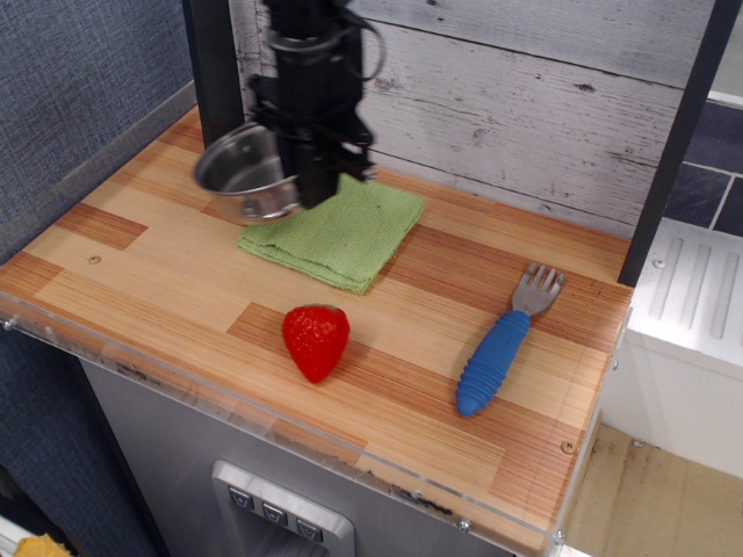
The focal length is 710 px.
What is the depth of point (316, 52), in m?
0.38
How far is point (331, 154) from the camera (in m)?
0.42
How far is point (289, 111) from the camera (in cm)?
41.2
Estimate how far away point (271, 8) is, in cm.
37.2
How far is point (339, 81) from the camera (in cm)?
40.7
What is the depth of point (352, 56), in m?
0.41
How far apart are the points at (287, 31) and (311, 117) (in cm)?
4.9
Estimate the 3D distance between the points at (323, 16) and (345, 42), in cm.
2.5
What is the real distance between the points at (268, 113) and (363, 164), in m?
0.08
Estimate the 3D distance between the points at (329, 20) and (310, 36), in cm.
1.7
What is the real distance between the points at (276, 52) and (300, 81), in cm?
2.2
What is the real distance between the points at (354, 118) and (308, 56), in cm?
4.7
